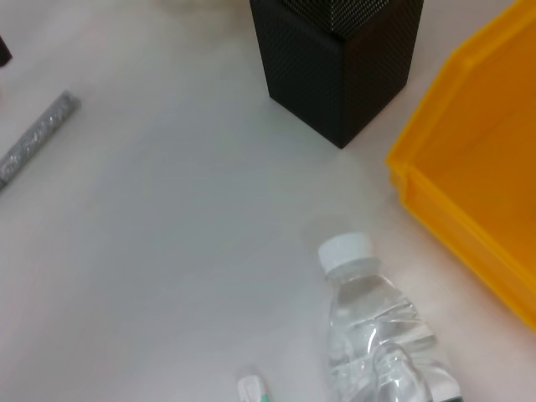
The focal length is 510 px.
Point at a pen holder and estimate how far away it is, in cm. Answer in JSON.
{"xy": [338, 59], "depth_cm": 26.3}
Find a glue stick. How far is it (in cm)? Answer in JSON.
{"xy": [38, 137], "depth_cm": 37.2}
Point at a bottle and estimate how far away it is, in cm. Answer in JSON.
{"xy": [376, 335], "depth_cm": 29.9}
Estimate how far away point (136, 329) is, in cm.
31.9
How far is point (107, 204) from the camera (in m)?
0.35
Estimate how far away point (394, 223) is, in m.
0.33
